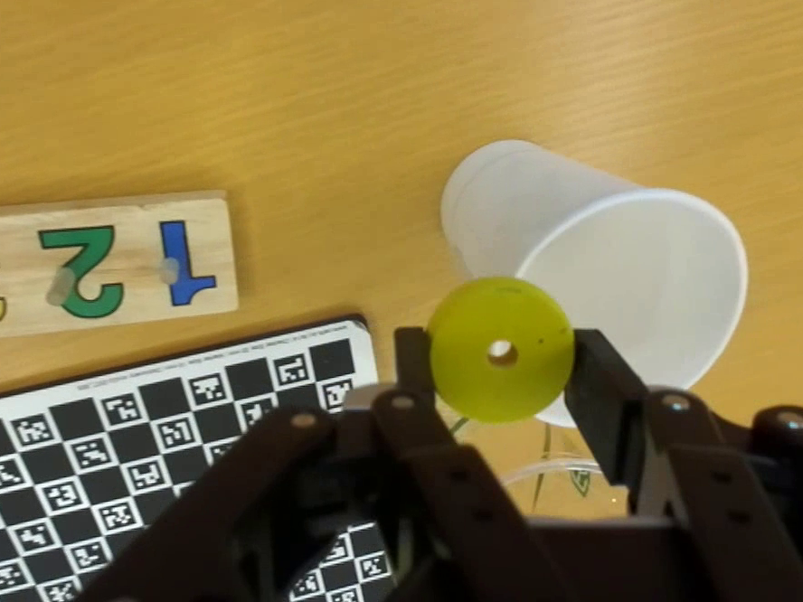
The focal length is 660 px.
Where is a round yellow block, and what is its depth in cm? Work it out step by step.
Pixel: (499, 324)
Edges: (497, 277), (506, 422)
Span in pixels = sqrt((506 - 497)^2 + (422 - 277)^2) = 145 px
Real span: about 3.6 cm
Distance from the camera = focal length * real span / span in pixels = 660 * 3.6 / 145 = 16.4 cm
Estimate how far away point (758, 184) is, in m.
0.334
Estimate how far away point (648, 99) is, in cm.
30.0
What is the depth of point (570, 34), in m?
0.279
